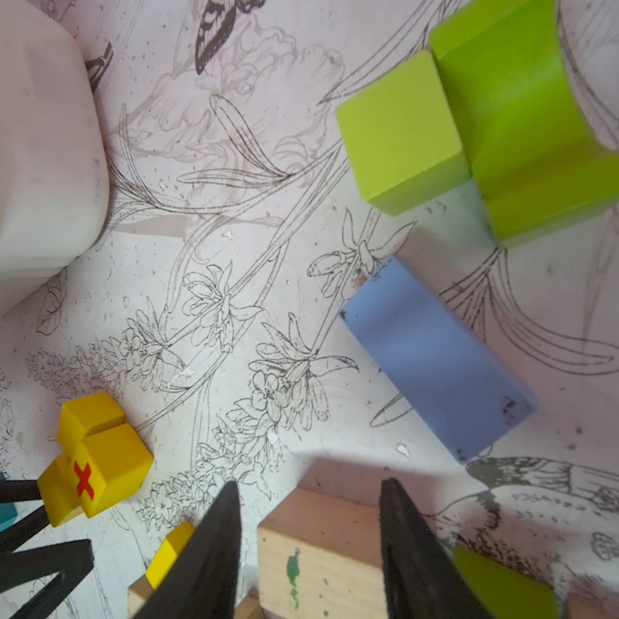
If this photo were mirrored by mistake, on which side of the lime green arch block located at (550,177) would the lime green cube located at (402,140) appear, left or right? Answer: right
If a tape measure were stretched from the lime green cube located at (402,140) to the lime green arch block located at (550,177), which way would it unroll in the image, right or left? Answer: right
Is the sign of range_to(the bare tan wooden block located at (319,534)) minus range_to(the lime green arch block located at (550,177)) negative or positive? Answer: positive
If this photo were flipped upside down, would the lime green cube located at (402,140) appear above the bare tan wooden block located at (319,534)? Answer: no
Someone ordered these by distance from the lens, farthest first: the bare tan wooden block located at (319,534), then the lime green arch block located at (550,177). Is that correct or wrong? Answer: correct
